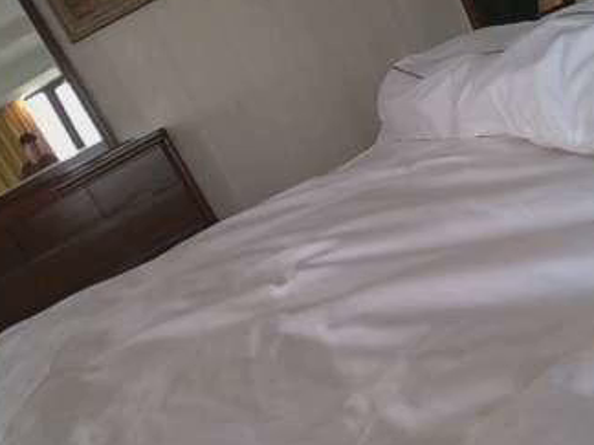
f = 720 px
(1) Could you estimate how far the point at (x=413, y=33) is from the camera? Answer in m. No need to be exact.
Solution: 3.6m
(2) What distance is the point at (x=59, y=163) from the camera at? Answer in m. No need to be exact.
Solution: 3.4m
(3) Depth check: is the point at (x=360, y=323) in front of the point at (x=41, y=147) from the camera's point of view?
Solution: Yes
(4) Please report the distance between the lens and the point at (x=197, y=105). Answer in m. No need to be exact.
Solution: 3.5m
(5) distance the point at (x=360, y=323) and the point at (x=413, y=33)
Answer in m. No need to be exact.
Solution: 3.2m
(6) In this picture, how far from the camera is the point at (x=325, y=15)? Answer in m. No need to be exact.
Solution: 3.5m
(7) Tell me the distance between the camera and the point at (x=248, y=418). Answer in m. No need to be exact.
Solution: 0.6m
